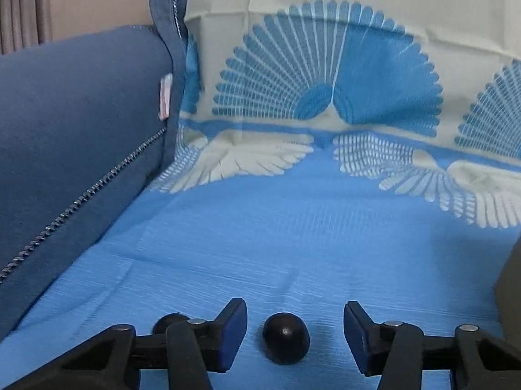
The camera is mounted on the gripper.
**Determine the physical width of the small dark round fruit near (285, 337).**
Best guess: 2.4 cm.

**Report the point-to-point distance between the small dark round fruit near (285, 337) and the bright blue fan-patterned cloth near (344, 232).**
Around 11.9 cm.

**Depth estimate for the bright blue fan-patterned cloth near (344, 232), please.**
The camera is 26.3 cm from the bright blue fan-patterned cloth near (344, 232).

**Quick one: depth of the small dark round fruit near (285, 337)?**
The small dark round fruit near (285, 337) sits about 16.5 cm away.

